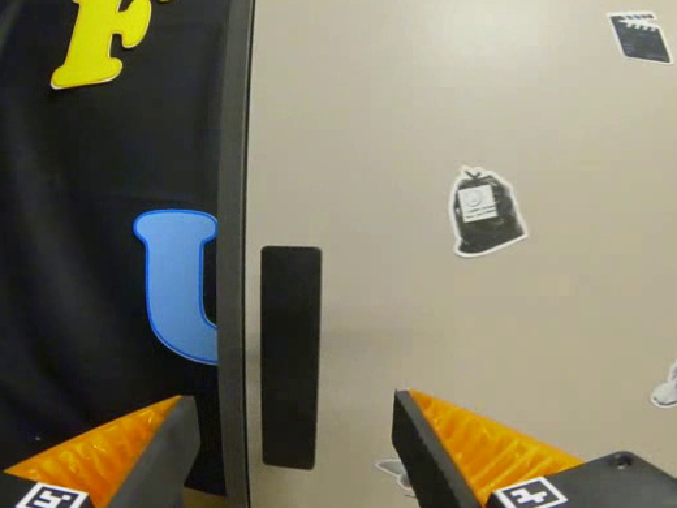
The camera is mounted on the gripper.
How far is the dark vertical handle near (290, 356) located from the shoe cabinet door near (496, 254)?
about 5.3 inches
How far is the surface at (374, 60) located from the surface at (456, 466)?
about 9.2 inches
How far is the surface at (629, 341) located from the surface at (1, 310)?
about 37.9 inches
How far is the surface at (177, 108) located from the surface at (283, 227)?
about 23.5 inches
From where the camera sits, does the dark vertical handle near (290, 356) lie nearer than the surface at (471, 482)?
nope
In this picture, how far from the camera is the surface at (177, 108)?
about 27.5 inches
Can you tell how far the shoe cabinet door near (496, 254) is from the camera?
about 8.9 inches
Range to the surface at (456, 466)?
about 3.6 inches
